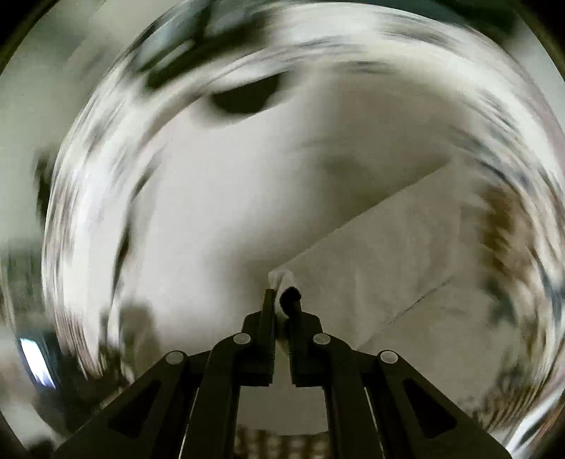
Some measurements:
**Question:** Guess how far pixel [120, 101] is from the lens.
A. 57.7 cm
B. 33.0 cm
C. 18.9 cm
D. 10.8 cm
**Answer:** B. 33.0 cm

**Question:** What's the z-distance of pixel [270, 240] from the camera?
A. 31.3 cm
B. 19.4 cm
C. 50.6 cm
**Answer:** B. 19.4 cm

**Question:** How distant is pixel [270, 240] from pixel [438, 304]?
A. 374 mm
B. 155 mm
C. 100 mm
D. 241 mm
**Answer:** B. 155 mm

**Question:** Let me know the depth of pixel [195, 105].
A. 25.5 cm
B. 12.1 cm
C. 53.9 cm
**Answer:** A. 25.5 cm

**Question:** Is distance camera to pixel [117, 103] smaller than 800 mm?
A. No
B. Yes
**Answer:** B. Yes

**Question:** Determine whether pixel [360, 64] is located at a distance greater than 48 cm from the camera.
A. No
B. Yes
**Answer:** A. No

